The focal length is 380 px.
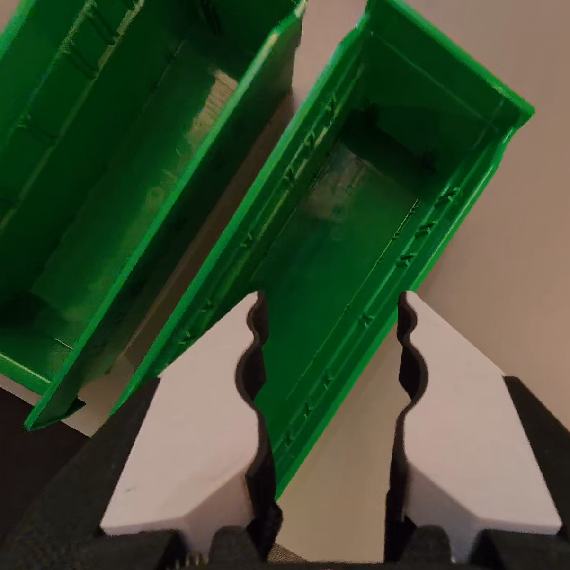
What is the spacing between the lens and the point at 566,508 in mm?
54

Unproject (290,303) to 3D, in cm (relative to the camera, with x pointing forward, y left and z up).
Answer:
(31.0, -0.7, -1.7)

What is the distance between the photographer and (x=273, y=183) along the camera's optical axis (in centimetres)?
22.5

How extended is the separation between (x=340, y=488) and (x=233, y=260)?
0.216m

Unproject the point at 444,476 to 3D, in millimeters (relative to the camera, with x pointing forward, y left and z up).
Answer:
(62, -29, -35)

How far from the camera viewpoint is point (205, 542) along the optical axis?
0.063 meters

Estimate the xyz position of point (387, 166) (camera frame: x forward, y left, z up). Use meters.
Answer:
(0.305, -0.083, 0.091)

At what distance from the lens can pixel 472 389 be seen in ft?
0.266

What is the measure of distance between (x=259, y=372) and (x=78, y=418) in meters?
0.278

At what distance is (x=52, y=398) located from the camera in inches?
8.64

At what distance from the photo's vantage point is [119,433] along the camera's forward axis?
78 millimetres

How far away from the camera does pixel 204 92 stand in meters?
0.314

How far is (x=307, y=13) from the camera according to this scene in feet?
1.017

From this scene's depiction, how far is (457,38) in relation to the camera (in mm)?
303
